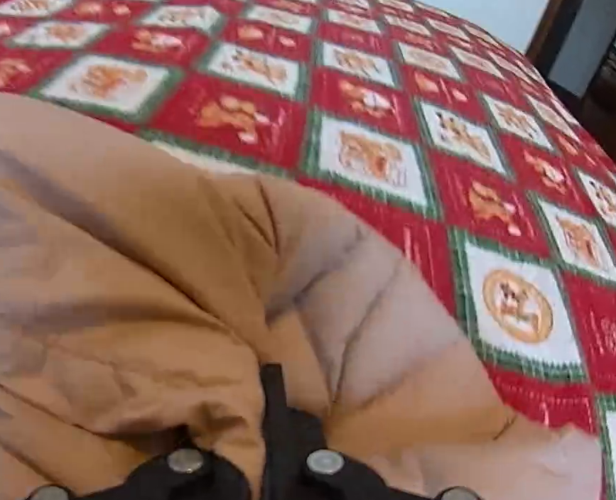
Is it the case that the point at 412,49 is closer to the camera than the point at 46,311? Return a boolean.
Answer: False
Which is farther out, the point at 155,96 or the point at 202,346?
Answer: The point at 155,96.
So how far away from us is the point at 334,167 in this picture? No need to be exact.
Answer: About 27 centimeters.
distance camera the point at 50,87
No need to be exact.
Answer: About 25 centimeters.
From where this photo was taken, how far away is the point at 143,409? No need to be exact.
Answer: About 9 centimeters.
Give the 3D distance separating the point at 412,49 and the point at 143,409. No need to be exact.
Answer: About 56 centimeters.
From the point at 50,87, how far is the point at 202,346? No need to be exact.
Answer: About 26 centimeters.
